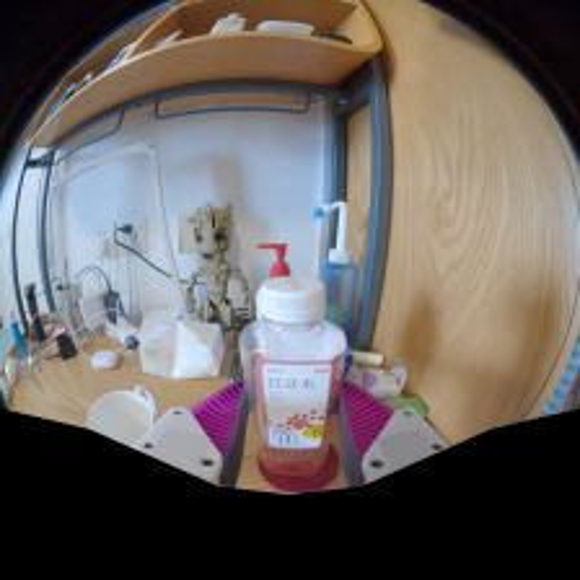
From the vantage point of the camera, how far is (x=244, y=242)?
479mm

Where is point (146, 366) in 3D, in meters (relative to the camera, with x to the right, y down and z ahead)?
(-0.221, 0.118, 0.280)

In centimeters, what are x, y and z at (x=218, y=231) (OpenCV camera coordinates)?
(-10.6, -8.5, 31.6)

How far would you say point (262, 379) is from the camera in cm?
10.6

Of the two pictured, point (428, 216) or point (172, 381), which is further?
point (172, 381)

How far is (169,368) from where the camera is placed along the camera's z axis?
0.294 m

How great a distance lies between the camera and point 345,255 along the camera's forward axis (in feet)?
1.152

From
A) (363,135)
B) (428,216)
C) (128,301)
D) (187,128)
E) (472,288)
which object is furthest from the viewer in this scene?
(128,301)

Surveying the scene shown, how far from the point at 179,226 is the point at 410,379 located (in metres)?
0.480

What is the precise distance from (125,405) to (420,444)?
9.12 inches

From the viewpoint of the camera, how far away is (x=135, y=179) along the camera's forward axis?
0.374 meters

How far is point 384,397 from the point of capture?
266mm

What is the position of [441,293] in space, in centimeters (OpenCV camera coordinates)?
(17.9, 0.5, 22.6)

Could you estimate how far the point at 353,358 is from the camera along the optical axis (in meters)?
0.333

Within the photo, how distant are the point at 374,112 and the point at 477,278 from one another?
11.12 inches

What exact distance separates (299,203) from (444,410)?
18.51 inches

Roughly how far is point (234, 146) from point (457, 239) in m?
0.446

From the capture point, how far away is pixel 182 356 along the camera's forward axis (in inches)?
11.74

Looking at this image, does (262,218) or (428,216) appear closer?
(428,216)

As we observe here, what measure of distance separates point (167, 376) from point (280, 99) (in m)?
0.556

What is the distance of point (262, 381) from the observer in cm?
10.7

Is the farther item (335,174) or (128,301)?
(128,301)

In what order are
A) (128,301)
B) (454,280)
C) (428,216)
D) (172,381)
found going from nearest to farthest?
(454,280)
(428,216)
(172,381)
(128,301)
